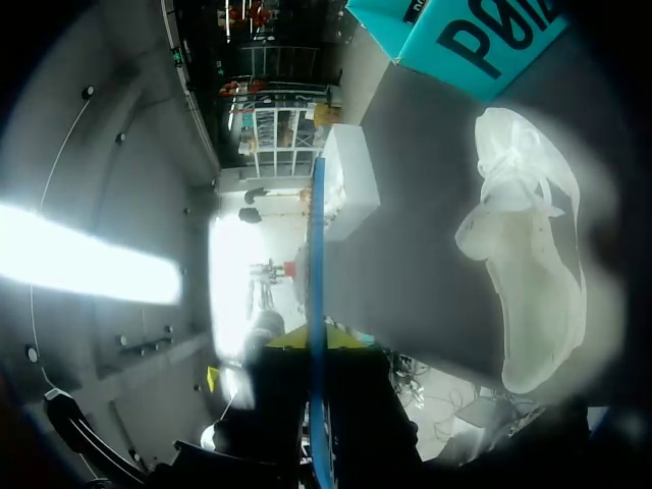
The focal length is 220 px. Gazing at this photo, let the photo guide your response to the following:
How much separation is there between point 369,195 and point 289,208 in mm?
4805

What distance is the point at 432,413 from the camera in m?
1.153

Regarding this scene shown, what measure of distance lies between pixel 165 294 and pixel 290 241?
3.404 metres

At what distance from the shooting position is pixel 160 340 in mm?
2652

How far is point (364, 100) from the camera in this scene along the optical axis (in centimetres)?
214.4

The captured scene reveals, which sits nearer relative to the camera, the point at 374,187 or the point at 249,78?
the point at 374,187

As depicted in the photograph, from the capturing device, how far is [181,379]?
2.901 m

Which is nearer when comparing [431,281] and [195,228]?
[431,281]

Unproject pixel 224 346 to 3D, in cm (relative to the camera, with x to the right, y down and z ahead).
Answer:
(-222.8, 236.9, 436.1)

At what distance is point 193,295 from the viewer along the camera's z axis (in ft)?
14.203

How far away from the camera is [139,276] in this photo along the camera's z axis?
56.49 inches

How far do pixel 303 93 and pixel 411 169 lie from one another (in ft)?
11.090

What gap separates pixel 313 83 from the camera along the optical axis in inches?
111.21

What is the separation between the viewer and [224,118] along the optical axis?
14.268ft

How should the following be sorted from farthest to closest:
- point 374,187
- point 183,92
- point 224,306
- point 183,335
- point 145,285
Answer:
1. point 224,306
2. point 183,335
3. point 183,92
4. point 145,285
5. point 374,187

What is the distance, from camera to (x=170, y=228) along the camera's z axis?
3437 mm

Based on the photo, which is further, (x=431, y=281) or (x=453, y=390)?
(x=453, y=390)

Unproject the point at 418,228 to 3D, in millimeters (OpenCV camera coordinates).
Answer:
(200, -37, 401)

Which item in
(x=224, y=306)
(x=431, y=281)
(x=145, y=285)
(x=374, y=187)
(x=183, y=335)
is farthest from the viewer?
(x=224, y=306)

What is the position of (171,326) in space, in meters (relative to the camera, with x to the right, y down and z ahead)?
(-2.771, 1.501, 3.162)

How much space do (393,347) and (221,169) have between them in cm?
584.6

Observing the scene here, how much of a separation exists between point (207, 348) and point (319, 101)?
18.586 feet

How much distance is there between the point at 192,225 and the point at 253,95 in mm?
3219
